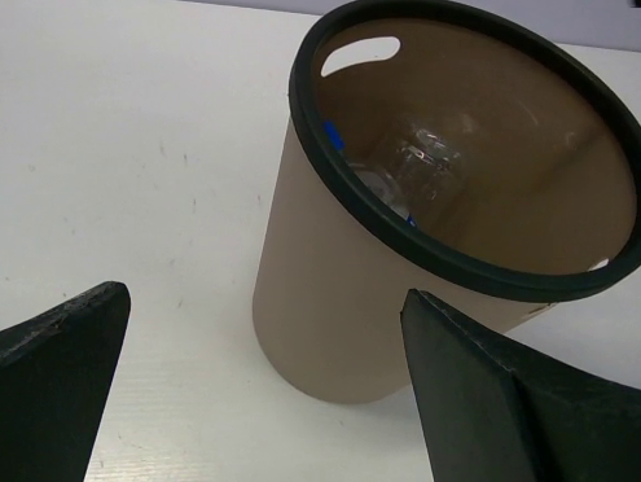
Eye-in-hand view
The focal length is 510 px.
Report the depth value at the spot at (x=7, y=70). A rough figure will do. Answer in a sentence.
The estimated depth of the spot at (x=7, y=70) from the camera is 50 centimetres.

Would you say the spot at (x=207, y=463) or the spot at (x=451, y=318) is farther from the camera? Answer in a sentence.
In terms of distance to the camera, between the spot at (x=207, y=463) and the spot at (x=451, y=318) the larger belongs to the spot at (x=207, y=463).

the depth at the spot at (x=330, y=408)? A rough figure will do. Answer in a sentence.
From the viewpoint of this photo, the spot at (x=330, y=408) is 41 centimetres away.

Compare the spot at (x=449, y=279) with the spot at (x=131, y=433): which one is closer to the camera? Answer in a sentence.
For the spot at (x=449, y=279) versus the spot at (x=131, y=433), closer to the camera is the spot at (x=449, y=279).

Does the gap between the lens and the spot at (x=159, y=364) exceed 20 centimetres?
Yes.

